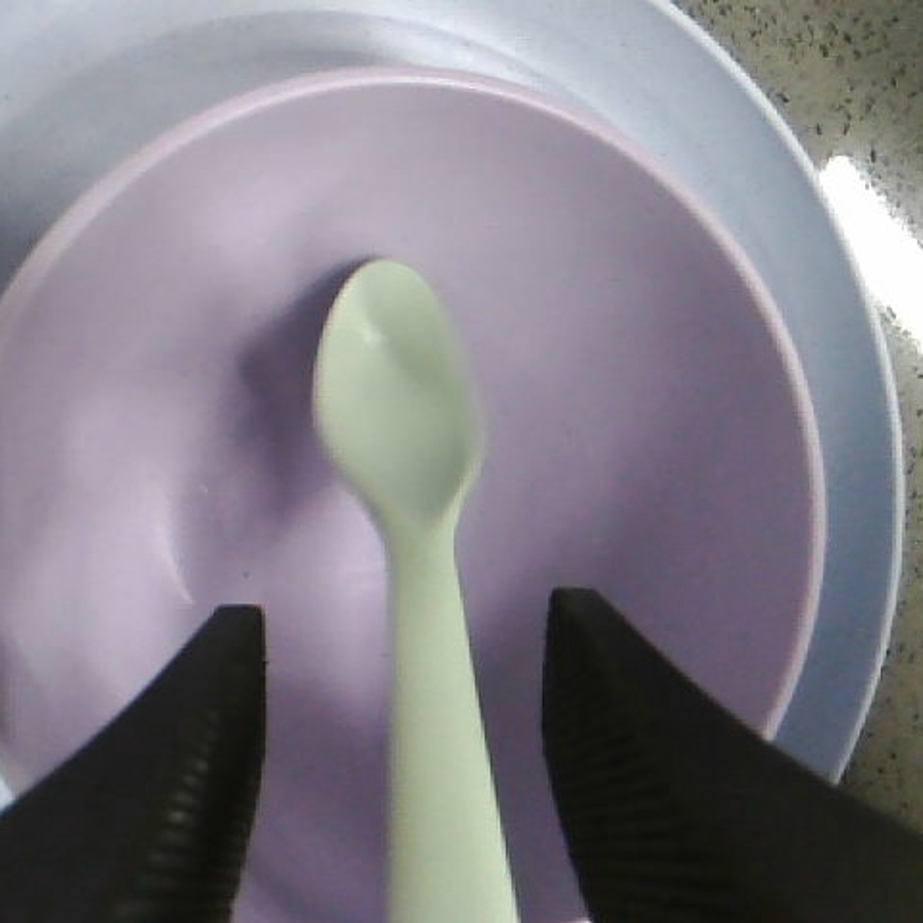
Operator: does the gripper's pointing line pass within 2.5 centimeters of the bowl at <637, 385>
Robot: no
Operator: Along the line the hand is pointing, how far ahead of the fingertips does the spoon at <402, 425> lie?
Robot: 46 millimeters
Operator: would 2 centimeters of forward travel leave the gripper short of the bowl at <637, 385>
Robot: yes
